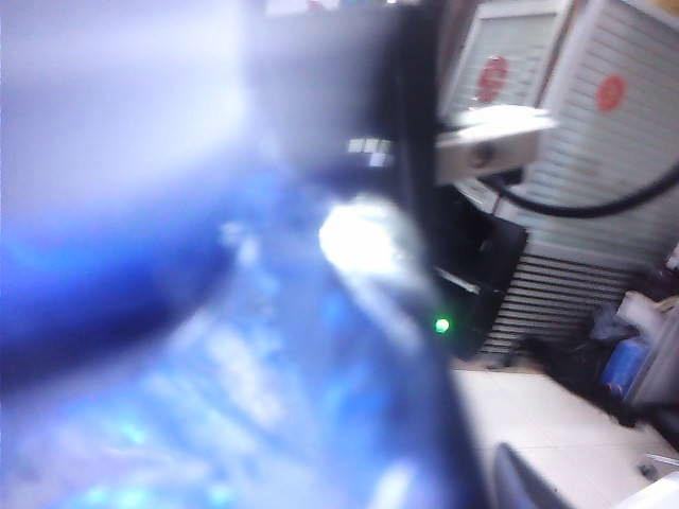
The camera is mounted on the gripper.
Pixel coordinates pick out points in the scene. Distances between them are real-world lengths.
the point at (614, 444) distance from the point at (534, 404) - 6.8 in
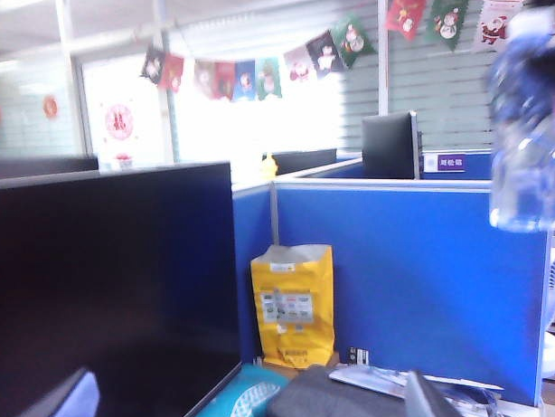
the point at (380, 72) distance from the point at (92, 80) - 85.1 in
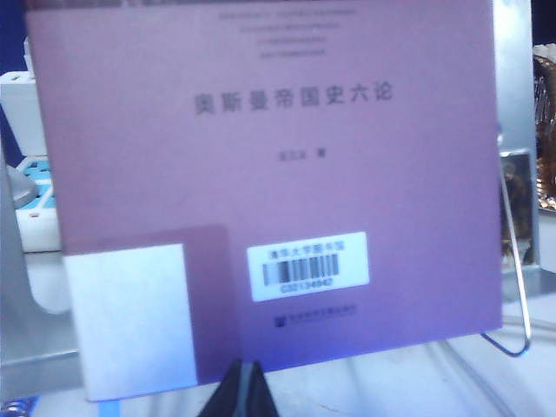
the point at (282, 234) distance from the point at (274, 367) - 1.7 in
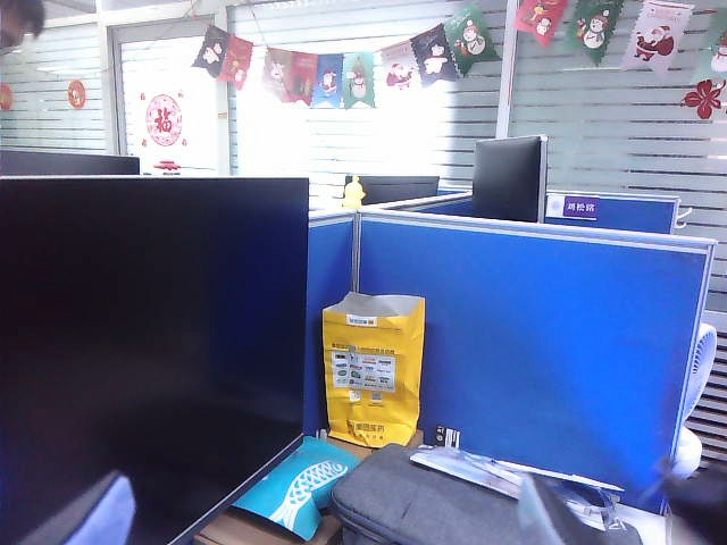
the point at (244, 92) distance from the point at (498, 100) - 52.7 in
